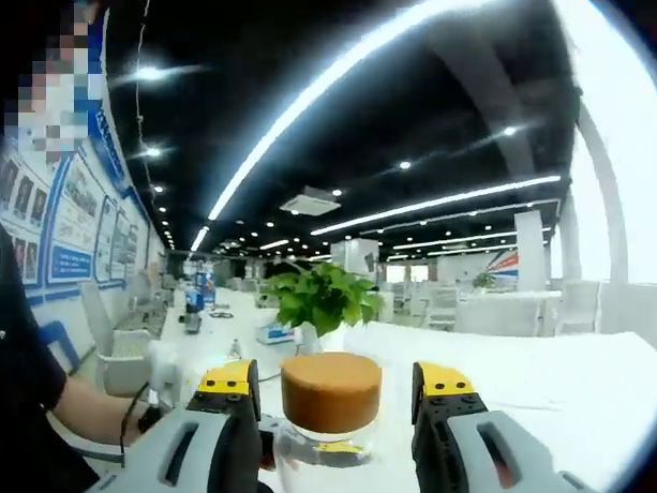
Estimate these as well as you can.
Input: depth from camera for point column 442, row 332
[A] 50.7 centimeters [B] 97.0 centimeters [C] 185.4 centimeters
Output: B
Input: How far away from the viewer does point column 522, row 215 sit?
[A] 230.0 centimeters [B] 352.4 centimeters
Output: B
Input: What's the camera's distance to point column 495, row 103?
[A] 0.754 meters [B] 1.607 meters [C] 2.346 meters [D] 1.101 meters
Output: B
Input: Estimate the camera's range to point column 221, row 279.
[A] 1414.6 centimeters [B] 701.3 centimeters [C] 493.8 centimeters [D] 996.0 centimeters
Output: C
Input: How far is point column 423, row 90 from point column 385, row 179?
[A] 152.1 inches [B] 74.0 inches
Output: B
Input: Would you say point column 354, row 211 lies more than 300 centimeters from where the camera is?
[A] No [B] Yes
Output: B
